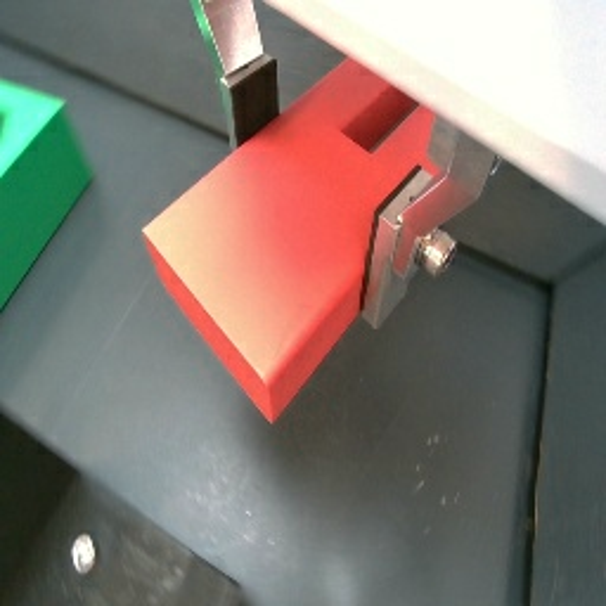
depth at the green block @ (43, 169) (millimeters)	248
